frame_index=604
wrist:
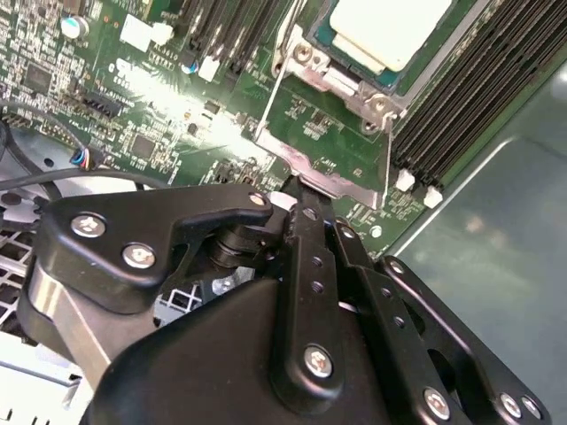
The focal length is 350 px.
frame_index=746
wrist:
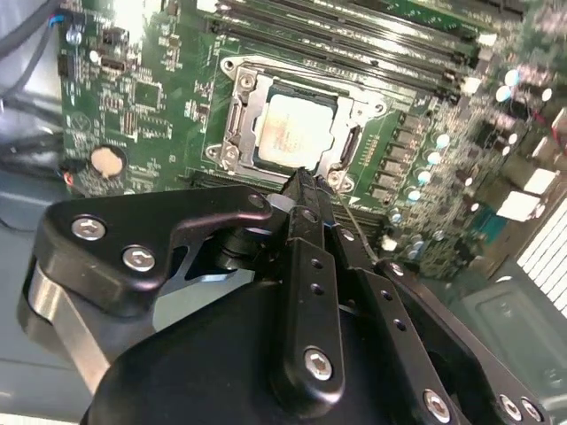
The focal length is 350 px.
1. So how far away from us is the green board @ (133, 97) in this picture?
21.4 cm.
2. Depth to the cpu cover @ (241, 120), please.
21.5 cm.
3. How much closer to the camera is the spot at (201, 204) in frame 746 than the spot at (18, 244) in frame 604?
10.7 cm.
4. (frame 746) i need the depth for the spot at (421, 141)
22.7 cm.
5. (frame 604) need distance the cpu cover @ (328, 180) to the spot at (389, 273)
5.6 cm.
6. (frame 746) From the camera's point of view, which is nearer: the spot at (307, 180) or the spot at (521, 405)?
The spot at (521, 405).
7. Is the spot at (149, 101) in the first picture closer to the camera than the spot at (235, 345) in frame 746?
No.
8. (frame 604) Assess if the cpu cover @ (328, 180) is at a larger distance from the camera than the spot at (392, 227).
No.
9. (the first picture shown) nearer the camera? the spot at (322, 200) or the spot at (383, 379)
The spot at (383, 379).
